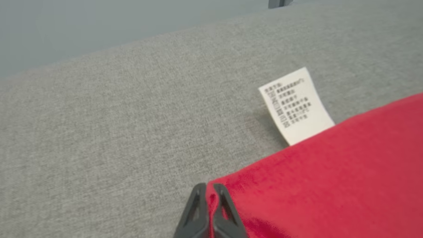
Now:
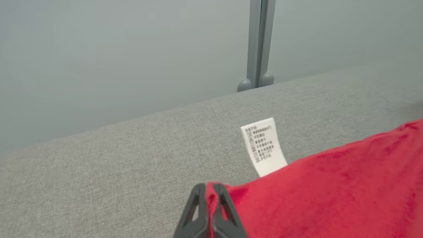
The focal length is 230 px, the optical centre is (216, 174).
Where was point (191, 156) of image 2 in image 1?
[213, 84]
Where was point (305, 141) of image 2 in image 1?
[385, 66]
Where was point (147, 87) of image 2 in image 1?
[144, 15]
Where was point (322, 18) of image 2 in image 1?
out of view
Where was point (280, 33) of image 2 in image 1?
out of view
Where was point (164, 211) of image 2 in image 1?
[176, 165]
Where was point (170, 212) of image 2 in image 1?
[185, 167]
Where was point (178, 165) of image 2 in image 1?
[194, 96]
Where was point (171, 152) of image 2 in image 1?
[182, 79]
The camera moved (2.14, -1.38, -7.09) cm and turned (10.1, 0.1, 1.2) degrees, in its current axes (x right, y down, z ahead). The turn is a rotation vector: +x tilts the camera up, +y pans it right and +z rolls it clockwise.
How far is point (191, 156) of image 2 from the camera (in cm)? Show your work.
Same point in image 1: (213, 84)
Lens distortion: small
Corrected for the turn = (213, 84) rotated by (-10.1, -0.1, -1.2) degrees = (211, 128)
Disparity in y = 128 − 156 = -28 px
Pixels from centre = 128 − 174 = -46 px
Depth = (focal length × move down − pixels from centre × move ahead) ÷ disparity = (230 × (-1.38) − (-46) × (-7.09)) ÷ (-28) = (-317.4 − 326.14) ÷ (-28) = -643.54 ÷ (-28) = 23.0 cm
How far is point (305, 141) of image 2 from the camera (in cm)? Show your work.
Same point in image 1: (385, 66)
Lens distortion: too large to triangulate
Estimated depth ≈ 23.0 cm
